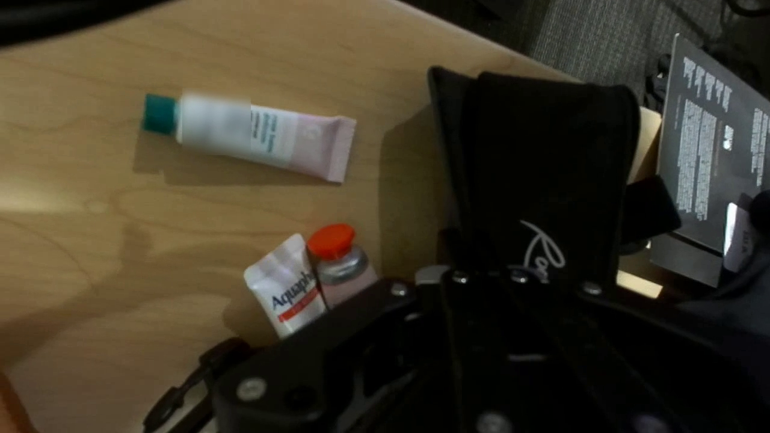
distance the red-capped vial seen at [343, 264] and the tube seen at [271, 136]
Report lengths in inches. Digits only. 2.0
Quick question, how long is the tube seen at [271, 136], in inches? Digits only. 2.7
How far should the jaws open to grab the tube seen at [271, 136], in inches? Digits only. 0.7
